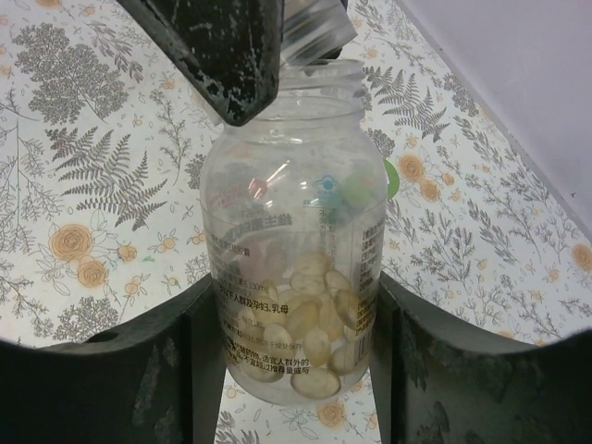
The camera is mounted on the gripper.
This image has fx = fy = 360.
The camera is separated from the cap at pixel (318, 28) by 0.08 m.
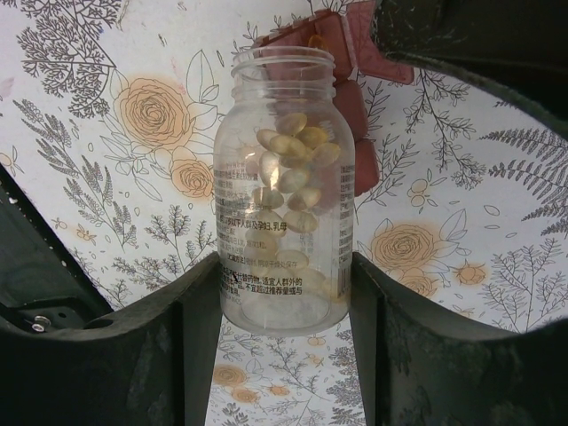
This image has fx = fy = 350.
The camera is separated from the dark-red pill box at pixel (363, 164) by 0.17 m.
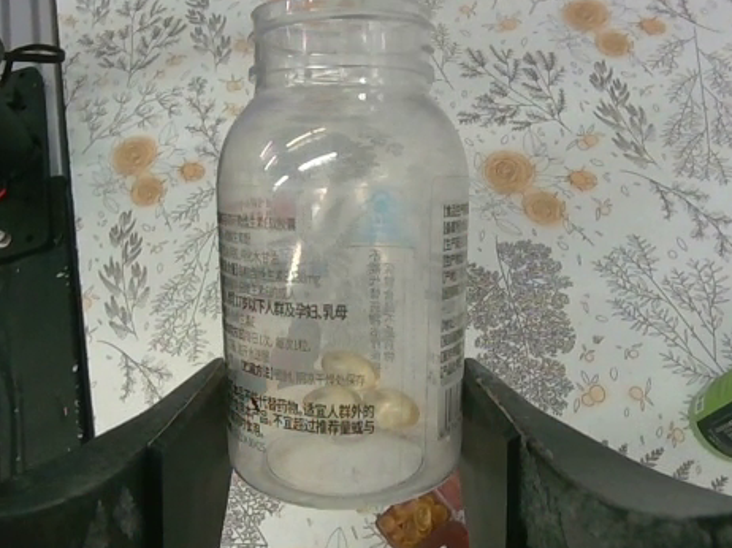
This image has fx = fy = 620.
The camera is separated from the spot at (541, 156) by 0.48 m.
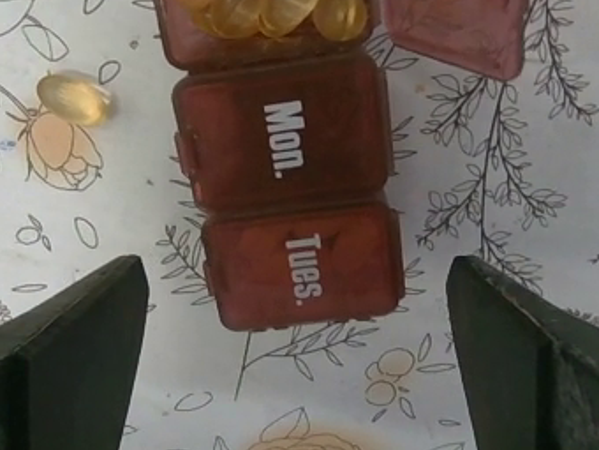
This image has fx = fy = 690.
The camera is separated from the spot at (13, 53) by 0.14 m.
